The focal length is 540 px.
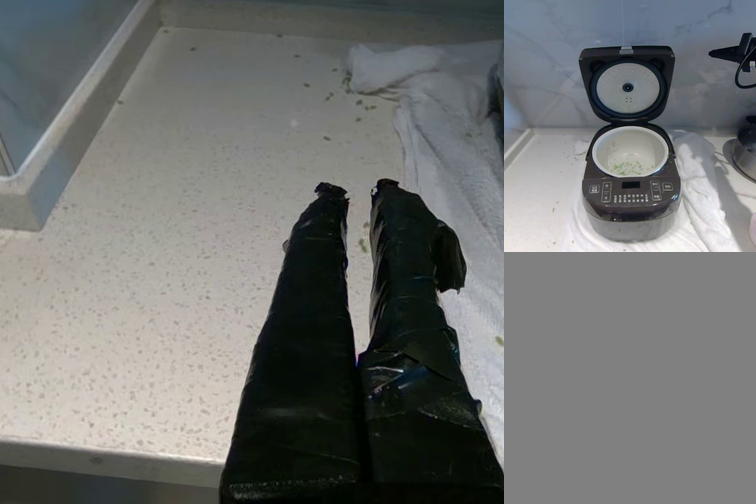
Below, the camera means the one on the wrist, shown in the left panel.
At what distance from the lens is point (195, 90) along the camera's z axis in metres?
0.627

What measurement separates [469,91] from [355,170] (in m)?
0.184

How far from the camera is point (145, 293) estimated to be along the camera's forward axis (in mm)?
410

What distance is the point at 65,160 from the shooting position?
19.27 inches

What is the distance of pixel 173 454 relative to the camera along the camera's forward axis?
0.322 metres

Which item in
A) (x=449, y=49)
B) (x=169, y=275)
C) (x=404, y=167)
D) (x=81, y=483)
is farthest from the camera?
(x=449, y=49)

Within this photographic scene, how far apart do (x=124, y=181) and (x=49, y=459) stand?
9.88 inches

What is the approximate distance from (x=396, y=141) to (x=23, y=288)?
0.376 metres

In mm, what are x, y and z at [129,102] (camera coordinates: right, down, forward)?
(-132, -164, 604)

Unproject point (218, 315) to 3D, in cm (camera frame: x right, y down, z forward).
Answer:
(-2.3, 4.6, 39.5)

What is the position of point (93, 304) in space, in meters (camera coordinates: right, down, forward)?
(-0.114, 0.039, 0.403)

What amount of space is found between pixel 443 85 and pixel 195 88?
0.282 metres

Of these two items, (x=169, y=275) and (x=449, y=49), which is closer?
(x=169, y=275)

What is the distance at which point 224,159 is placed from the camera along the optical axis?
0.531 m

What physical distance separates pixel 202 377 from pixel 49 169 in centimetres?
22.7

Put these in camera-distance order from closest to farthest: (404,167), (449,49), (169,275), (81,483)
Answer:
1. (81,483)
2. (169,275)
3. (404,167)
4. (449,49)

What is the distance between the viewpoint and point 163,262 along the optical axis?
1.420 feet

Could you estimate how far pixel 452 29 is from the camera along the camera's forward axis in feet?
2.265

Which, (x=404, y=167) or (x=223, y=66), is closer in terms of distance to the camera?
(x=404, y=167)

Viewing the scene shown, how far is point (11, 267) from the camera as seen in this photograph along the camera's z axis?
428 millimetres

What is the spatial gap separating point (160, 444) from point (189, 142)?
0.318m

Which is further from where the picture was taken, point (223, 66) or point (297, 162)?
point (223, 66)

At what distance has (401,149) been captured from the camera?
0.547 meters
